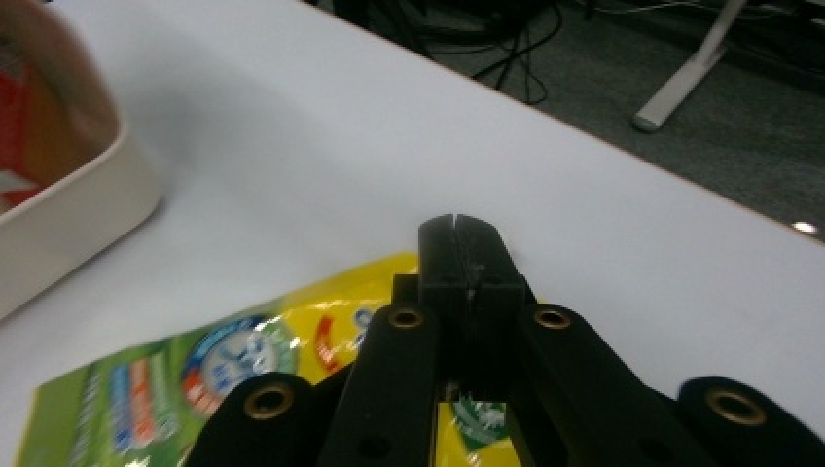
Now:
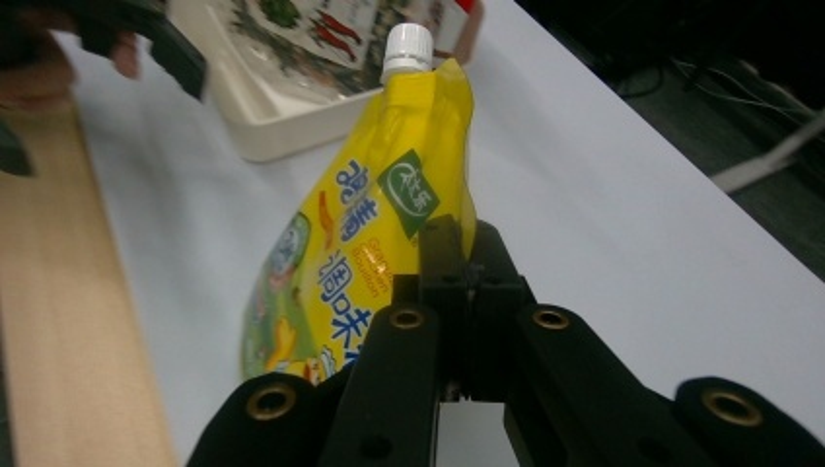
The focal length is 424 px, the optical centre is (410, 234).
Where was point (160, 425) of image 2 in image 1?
out of view
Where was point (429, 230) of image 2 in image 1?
moved
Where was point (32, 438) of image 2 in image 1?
out of view
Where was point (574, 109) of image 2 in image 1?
[394, 128]
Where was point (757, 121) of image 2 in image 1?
[672, 23]
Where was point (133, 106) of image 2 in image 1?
out of view
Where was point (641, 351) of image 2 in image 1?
out of view
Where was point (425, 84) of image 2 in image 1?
out of view
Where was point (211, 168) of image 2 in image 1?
out of view
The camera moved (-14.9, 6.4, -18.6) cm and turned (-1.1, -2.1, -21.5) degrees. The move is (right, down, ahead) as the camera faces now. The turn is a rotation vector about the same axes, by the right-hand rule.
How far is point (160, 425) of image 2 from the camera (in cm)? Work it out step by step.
Match in image 1: out of view, so can't triangulate
Depth ≈ 24.8 cm
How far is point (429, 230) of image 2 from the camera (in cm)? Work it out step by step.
Match in image 1: it moved, so can't triangulate
Depth ≈ 9.9 cm
